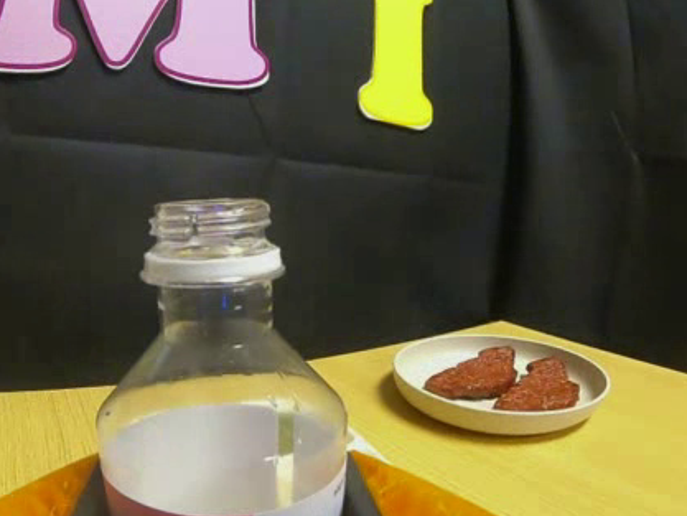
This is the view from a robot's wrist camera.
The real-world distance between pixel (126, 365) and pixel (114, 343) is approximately 3.1 cm.
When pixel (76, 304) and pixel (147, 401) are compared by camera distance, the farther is pixel (76, 304).
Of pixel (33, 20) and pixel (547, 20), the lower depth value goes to pixel (33, 20).
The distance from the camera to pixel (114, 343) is 51.2 cm.
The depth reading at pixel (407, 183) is 80.3 cm.
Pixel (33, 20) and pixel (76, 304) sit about 32.6 cm from each other.
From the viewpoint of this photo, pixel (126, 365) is 52.2 cm away.
